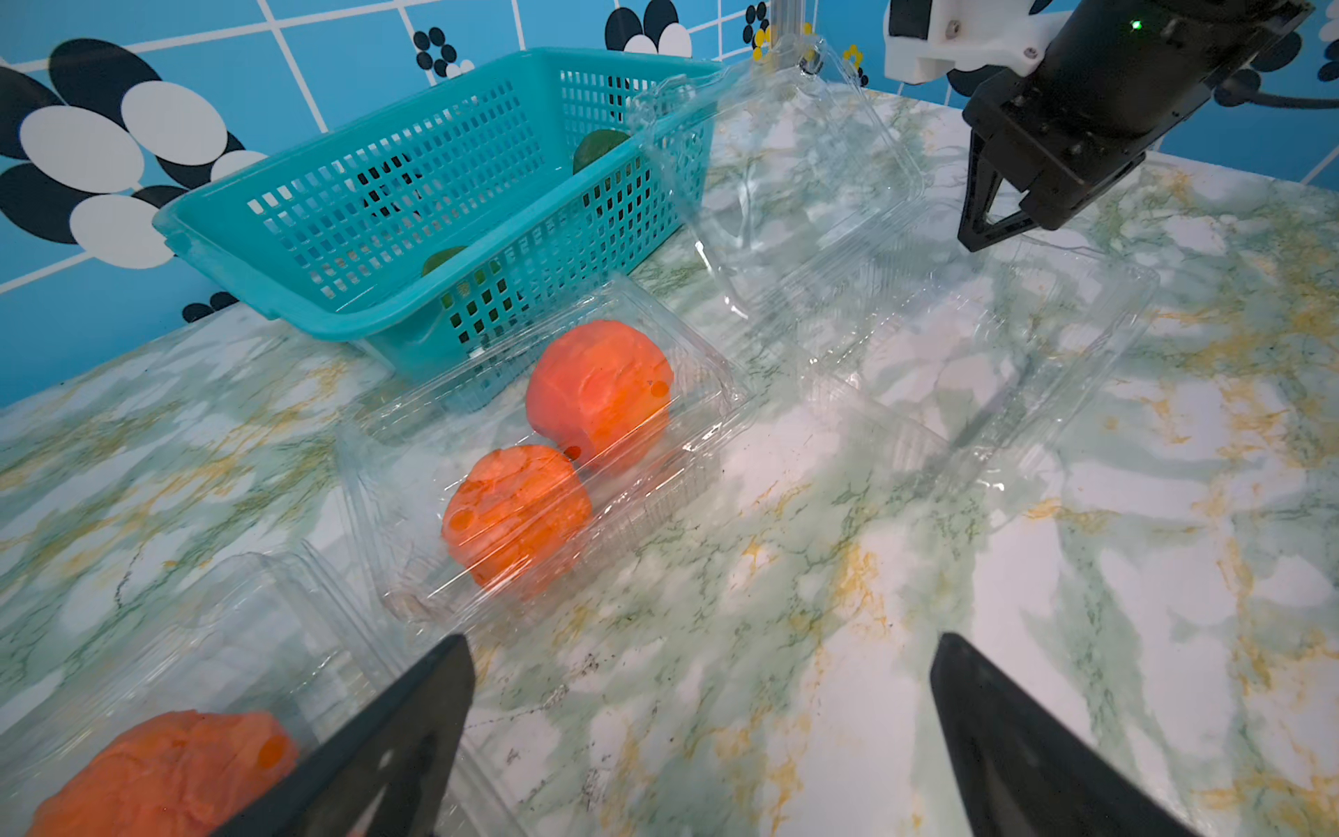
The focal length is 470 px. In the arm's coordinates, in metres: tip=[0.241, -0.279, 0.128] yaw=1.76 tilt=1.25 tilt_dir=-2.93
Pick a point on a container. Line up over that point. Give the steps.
Container: at (411, 446)
Going straight down, the gripper lands at: (722, 764)
Offset right in the picture ≈ -0.191 m
Offset up in the picture ≈ 0.158 m
Picture right, in the arm's axes = (cos(yaw), sin(yaw)) = (cos(1.76), sin(1.76)) = (-0.188, 0.982)
Picture up, in the arm's axes = (-sin(yaw), cos(yaw)) = (-0.982, -0.188)
Move = offset right × picture right + offset up × picture up = -0.191 × (-0.188, 0.982) + 0.158 × (-0.982, -0.188) = (-0.119, -0.217) m
Target = tip + move = (0.241, -0.279) + (-0.119, -0.217) = (0.122, -0.496) m
Length of the move = √((-0.119)² + (-0.217)²) = 0.247 m
Lined up before moving (within 0.02 m)? 0.247 ≥ 0.02, so no
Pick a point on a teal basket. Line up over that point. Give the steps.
Teal basket: at (318, 234)
Going straight down, the gripper lands at: (722, 764)
Offset right in the picture ≈ -0.304 m
Offset up in the picture ≈ 0.317 m
Picture right, in the arm's axes = (cos(yaw), sin(yaw)) = (cos(1.76), sin(1.76)) = (-0.188, 0.982)
Picture up, in the arm's axes = (-sin(yaw), cos(yaw)) = (-0.982, -0.188)
Move = offset right × picture right + offset up × picture up = -0.304 × (-0.188, 0.982) + 0.317 × (-0.982, -0.188) = (-0.254, -0.358) m
Target = tip + move = (0.241, -0.279) + (-0.254, -0.358) = (-0.013, -0.637) m
Length of the move = √((-0.254)² + (-0.358)²) = 0.439 m
Lined up before moving (within 0.02 m)? 0.439 ≥ 0.02, so no
